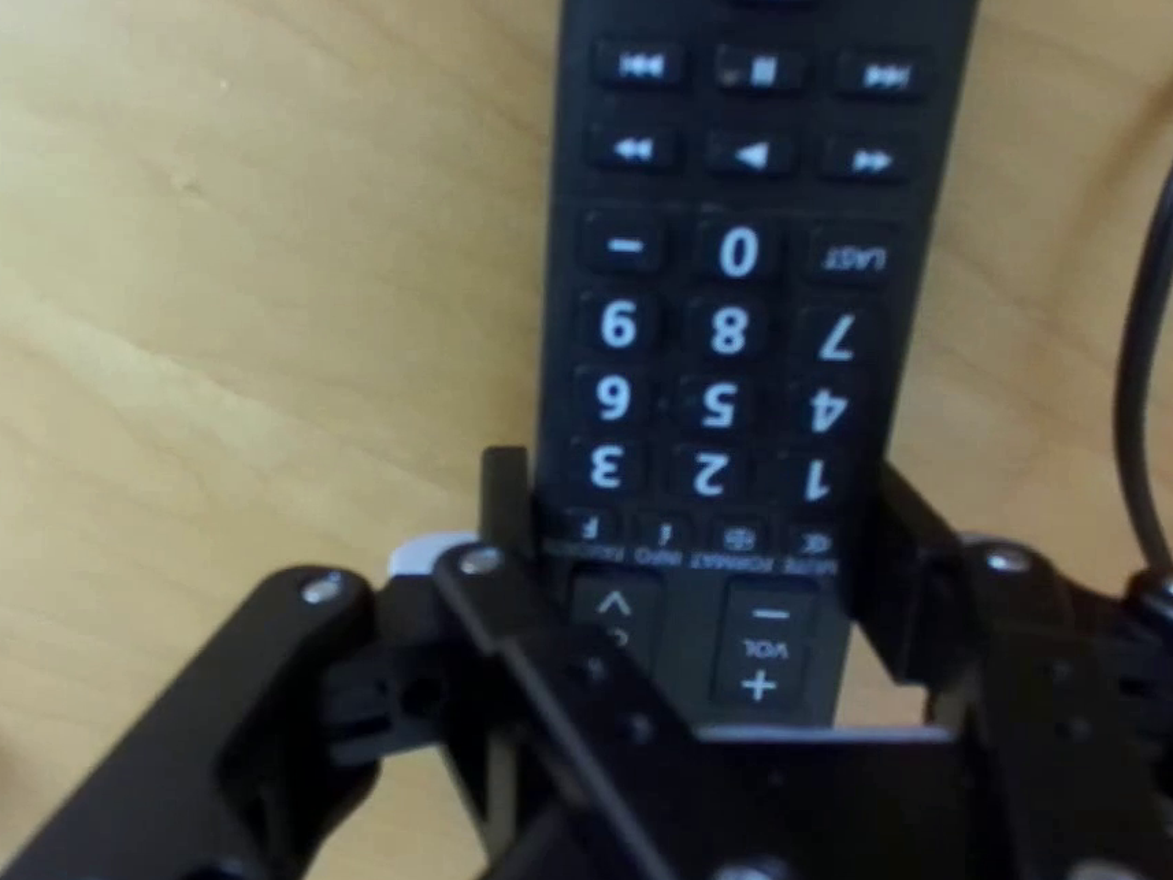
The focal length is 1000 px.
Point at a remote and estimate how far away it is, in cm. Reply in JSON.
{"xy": [765, 26], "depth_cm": 12.0}
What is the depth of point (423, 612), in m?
0.122
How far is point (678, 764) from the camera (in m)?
0.082
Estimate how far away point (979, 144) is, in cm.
15.7
